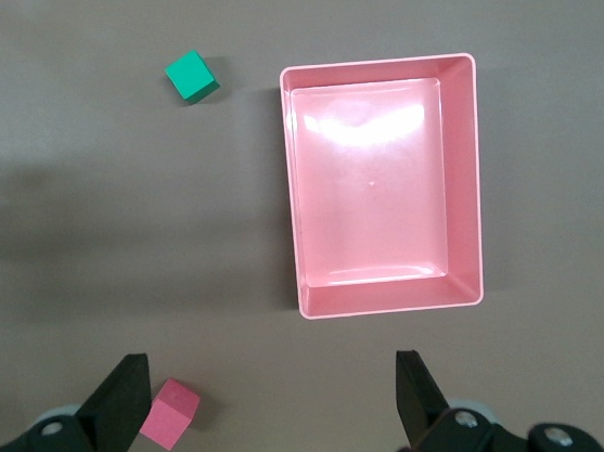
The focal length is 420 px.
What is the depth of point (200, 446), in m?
0.672
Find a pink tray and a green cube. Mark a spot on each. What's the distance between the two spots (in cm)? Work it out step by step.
Pink tray: pixel (467, 176), depth ≈ 55.7 cm
Green cube: pixel (192, 77), depth ≈ 55.7 cm
Offset across the image ≈ 38.9 cm
Depth offset = 55.7 − 55.7 = 0.0 cm
Distance = √(offset across the image² + depth offset²) = √(38.9² + 0.0²) = 38.9 cm
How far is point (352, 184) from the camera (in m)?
0.622
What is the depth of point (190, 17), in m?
0.594
